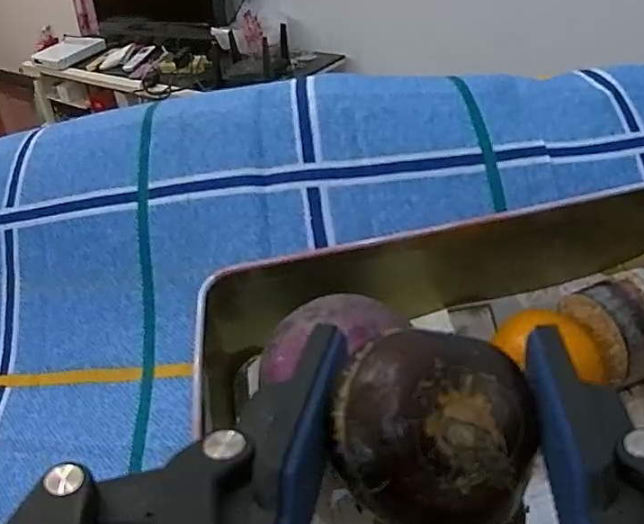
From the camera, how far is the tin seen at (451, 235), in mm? 190 mm
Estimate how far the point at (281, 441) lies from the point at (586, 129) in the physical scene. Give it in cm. 21.1 cm
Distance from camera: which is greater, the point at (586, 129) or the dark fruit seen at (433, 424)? the point at (586, 129)
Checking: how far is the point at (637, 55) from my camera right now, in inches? 38.1 in
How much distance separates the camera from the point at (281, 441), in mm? 85 mm
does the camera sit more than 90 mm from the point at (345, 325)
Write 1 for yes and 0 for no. 1
